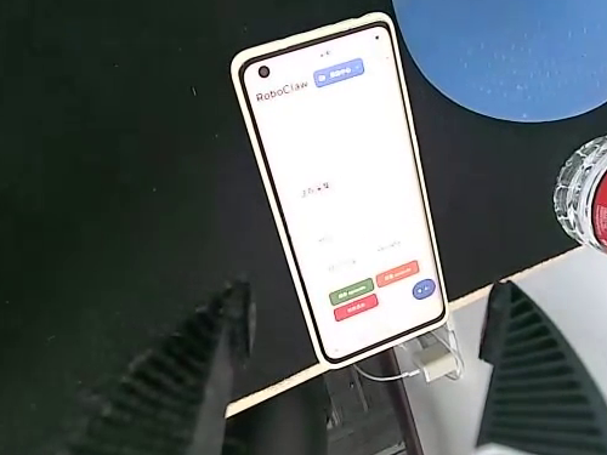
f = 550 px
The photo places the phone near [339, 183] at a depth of 263 millimetres.
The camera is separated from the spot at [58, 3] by 212 millimetres.
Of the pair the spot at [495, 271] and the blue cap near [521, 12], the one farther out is the spot at [495, 271].
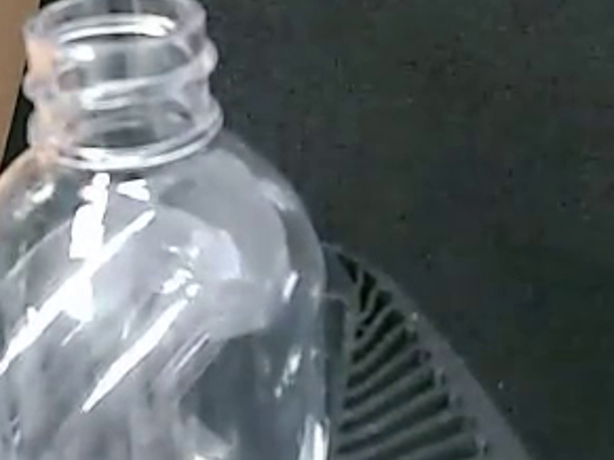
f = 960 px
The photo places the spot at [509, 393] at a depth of 195 millimetres.
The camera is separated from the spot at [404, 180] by 209 millimetres.
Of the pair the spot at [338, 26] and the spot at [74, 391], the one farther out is the spot at [338, 26].
